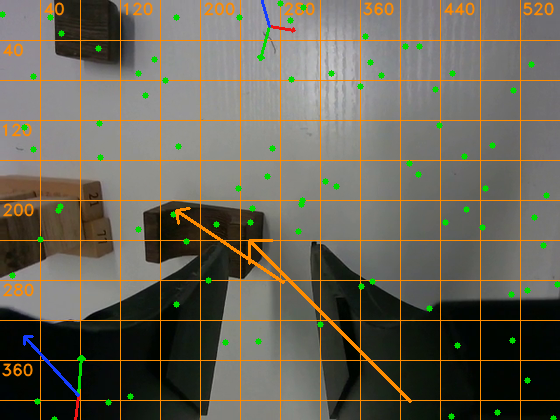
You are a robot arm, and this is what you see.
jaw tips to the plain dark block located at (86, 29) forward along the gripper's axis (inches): 4
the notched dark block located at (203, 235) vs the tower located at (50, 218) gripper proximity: notched dark block
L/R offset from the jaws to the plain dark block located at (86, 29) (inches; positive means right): -4
